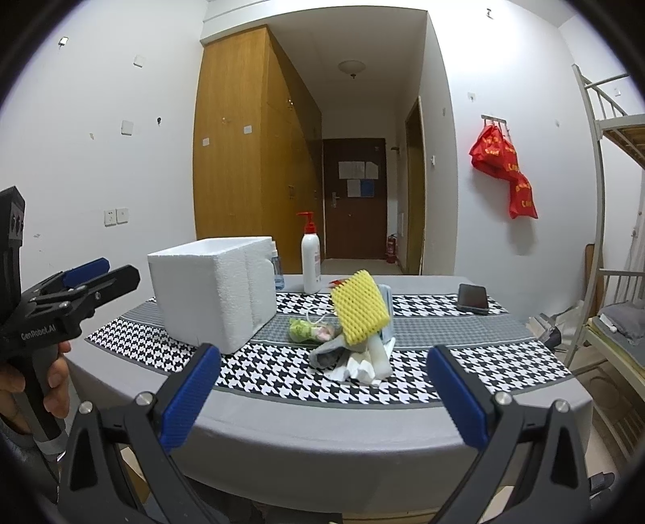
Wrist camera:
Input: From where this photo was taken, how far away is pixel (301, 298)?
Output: around 0.6 metres
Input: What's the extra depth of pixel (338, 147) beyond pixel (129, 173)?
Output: around 2.7 metres
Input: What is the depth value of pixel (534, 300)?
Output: around 1.3 metres
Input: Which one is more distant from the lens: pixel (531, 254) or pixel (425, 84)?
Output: pixel (425, 84)
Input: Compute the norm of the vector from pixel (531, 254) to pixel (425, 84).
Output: around 1.6 metres
